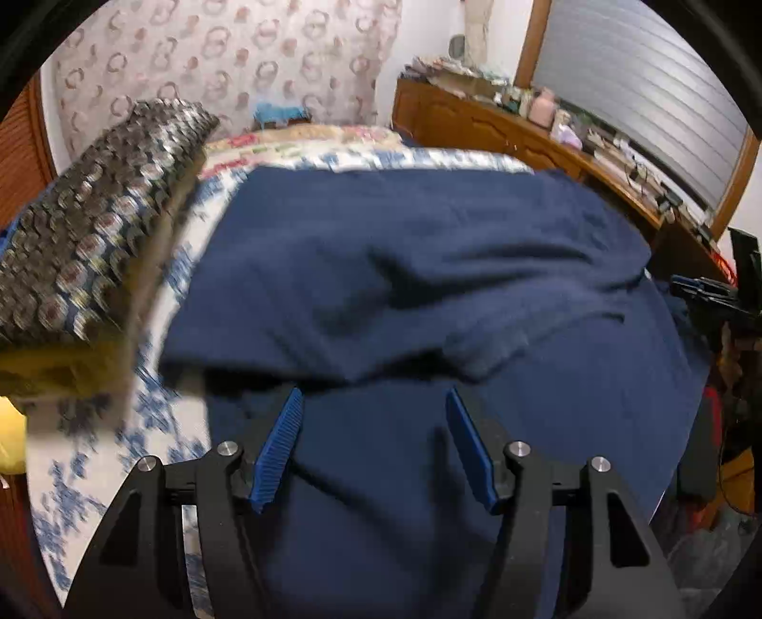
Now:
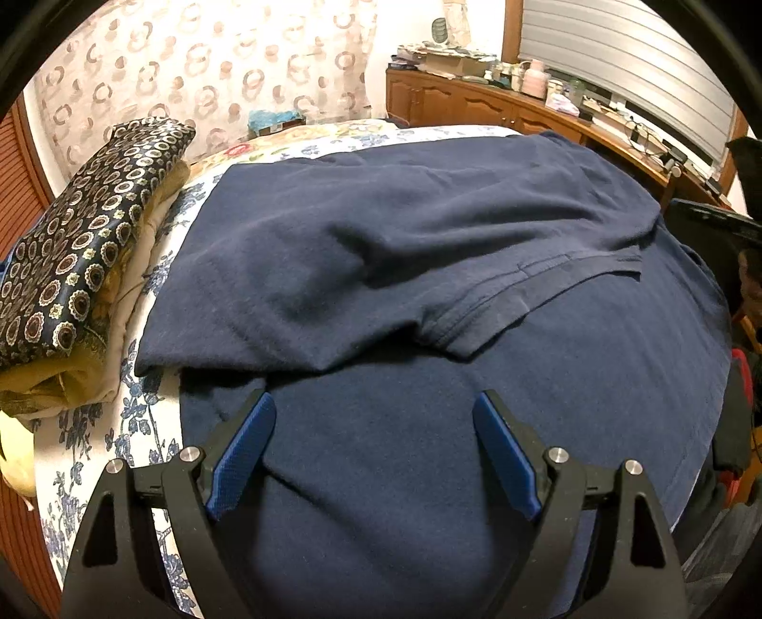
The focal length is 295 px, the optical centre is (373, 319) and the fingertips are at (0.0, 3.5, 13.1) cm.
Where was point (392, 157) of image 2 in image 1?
[412, 182]
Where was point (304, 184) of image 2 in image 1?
[331, 199]
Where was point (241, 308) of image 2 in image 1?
[277, 316]
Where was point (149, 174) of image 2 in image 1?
[177, 162]
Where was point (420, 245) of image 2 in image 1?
[443, 275]
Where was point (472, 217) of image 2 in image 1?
[486, 252]
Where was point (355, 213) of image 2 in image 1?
[385, 237]
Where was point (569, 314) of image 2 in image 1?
[562, 349]
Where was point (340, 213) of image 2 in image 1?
[370, 235]
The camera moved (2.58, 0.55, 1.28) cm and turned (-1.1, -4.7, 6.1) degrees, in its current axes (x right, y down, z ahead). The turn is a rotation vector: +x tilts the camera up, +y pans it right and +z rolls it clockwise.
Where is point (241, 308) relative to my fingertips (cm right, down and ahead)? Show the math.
Same point in image 1: (277, 316)
Lens distortion: too large to triangulate
Depth ≈ 11.6 cm
Right of the camera ≈ -5.6 cm
Down from the camera ≈ -0.5 cm
From the fingertips = (right, down, depth) - fingertips = (-5.6, -0.5, 11.6) - (0.0, 3.5, 13.1) = (-5.6, -4.0, -1.5) cm
Is that point where the fingertips would close? no
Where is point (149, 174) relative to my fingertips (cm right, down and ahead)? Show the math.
Same point in image 1: (177, 162)
Lens distortion: too large to triangulate
Depth ≈ 15.1 cm
Right of the camera ≈ -16.7 cm
Down from the camera ≈ -10.8 cm
From the fingertips = (right, down, depth) - fingertips = (-16.7, -10.8, 15.1) - (0.0, 3.5, 13.1) = (-16.7, -14.3, 2.0) cm
Is that point where the fingertips would close? no
